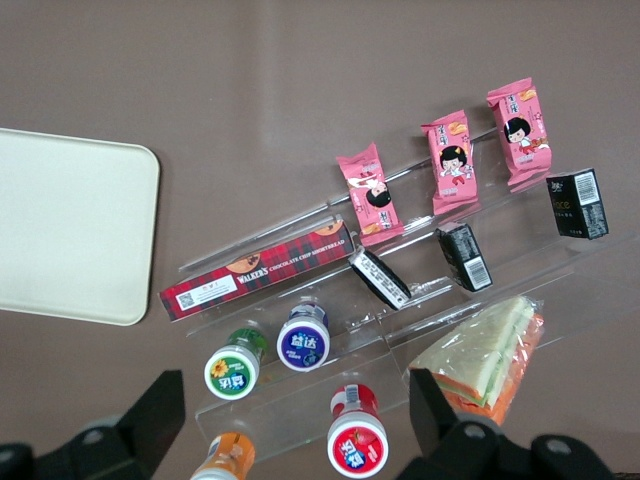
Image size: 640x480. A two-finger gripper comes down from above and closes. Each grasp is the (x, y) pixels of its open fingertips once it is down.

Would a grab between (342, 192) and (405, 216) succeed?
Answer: Yes

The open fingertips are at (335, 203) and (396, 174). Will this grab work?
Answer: No

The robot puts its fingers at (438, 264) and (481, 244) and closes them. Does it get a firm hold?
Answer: Yes

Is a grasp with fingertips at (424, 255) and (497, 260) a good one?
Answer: Yes

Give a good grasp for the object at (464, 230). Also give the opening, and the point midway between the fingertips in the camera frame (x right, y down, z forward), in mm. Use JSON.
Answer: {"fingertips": [[439, 264], [481, 247]], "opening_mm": 51, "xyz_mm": [156, 18, 441]}

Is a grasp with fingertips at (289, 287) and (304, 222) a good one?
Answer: No

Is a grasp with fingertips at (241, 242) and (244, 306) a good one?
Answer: Yes

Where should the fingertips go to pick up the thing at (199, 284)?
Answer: [[250, 244], [269, 292]]

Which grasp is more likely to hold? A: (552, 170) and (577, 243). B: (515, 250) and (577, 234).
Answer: A

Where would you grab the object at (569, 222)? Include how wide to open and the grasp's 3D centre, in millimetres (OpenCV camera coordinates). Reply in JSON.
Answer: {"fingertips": [[564, 167], [580, 241]], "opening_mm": 87, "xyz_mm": [282, -40, 434]}

